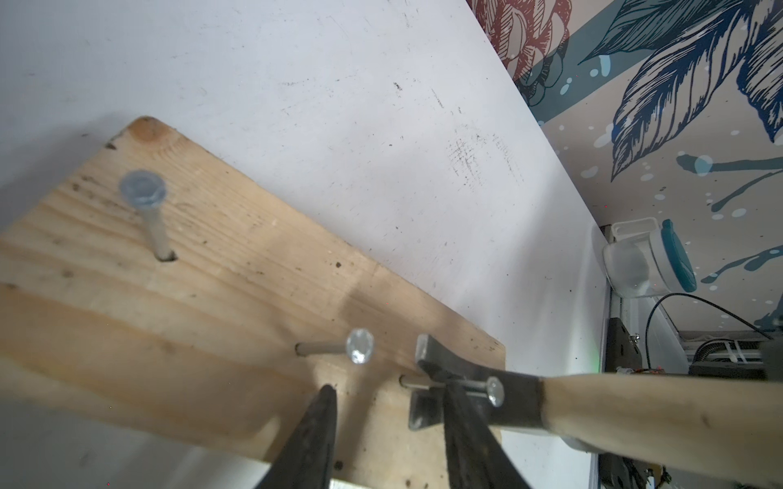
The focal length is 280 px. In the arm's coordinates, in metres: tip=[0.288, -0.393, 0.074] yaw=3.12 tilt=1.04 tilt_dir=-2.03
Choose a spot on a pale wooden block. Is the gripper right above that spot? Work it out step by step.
Pale wooden block: pixel (190, 321)
Spot straight below the gripper: (362, 392)
Offset right in the picture ≈ -0.061 m
Offset up in the picture ≈ 0.020 m
Picture right, in the arm's axes = (cos(yaw), sin(yaw)) = (cos(3.12), sin(3.12)) = (-1.000, 0.022)
Picture up, in the arm's axes = (-sin(yaw), cos(yaw)) = (-0.022, -1.000)
Move = offset right × picture right + offset up × picture up = -0.061 × (-1.000, 0.022) + 0.020 × (-0.022, -1.000) = (0.061, -0.021) m
Goal = tip + move = (0.288, -0.393) + (0.061, -0.021) = (0.349, -0.414) m
Length of the move = √(0.061² + (-0.021)²) = 0.065 m
Lined up (within 0.02 m)? 0.065 ≥ 0.02, so no
